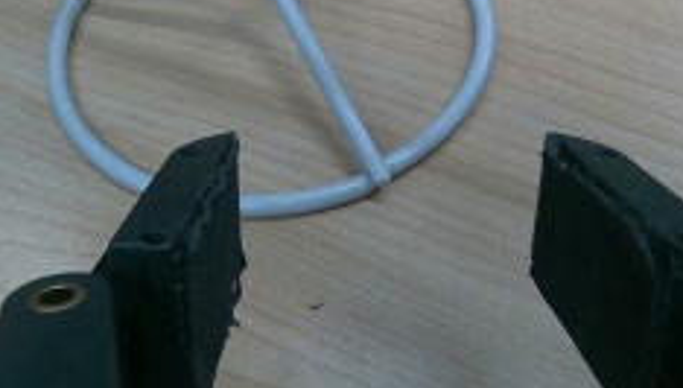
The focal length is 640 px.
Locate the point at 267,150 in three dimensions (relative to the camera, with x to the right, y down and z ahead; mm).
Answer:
(-20, -12, 172)

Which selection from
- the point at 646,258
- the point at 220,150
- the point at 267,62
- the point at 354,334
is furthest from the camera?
the point at 267,62

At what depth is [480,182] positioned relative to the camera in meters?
0.166

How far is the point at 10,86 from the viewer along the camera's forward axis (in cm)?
18.6

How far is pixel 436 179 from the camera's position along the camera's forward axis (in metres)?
0.166

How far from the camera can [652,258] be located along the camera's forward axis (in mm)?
72

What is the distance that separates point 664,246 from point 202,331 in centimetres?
5.4

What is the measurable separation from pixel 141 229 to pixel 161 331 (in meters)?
0.012

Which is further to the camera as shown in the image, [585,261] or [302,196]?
[302,196]

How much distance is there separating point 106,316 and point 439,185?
4.45 inches

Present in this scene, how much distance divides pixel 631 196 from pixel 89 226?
5.10 inches

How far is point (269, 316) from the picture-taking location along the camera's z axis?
0.487 feet

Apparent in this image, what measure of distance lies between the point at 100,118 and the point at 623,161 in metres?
0.142

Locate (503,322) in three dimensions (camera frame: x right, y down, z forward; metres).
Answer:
(0.037, 0.029, 0.147)

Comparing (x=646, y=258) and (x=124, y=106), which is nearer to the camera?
(x=646, y=258)

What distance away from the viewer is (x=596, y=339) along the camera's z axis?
86 mm

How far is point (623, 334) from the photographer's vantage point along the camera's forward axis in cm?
7.9

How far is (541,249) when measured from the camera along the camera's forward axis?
0.332ft

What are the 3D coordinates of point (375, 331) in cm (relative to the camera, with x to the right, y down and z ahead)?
(0.7, 3.1, 14.6)

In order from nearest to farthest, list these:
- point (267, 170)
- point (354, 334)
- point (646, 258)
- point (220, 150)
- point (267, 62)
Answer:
point (646, 258) < point (220, 150) < point (354, 334) < point (267, 170) < point (267, 62)

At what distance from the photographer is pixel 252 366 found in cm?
14.2

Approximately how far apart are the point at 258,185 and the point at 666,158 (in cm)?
10.8
